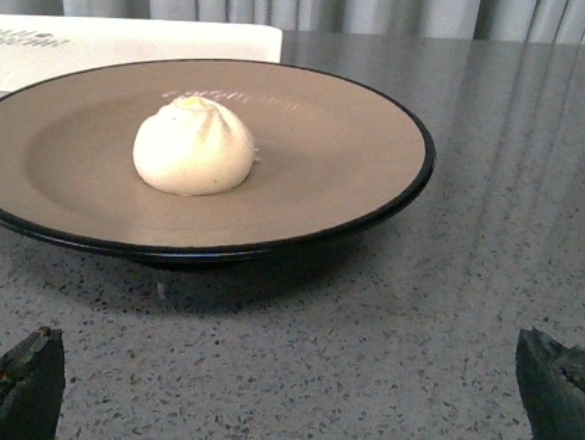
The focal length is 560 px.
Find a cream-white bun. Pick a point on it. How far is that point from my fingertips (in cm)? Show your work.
Where the fingertips would meet: pixel (276, 345), depth ≈ 10.0 cm
Cream-white bun: pixel (193, 149), depth ≈ 24.7 cm
Forward = object depth − fingertip depth = 24.7 − 10.0 = 14.7 cm
Right of the fingertips ≈ -2.5 cm
Down from the fingertips ≈ -5.4 cm
Distance = √(forward² + right² + down²) = √(14.7² + (-2.5)² + (-5.4)²) = 15.9 cm
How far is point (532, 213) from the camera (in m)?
0.300
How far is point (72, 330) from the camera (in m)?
0.214
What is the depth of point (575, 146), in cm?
38.3
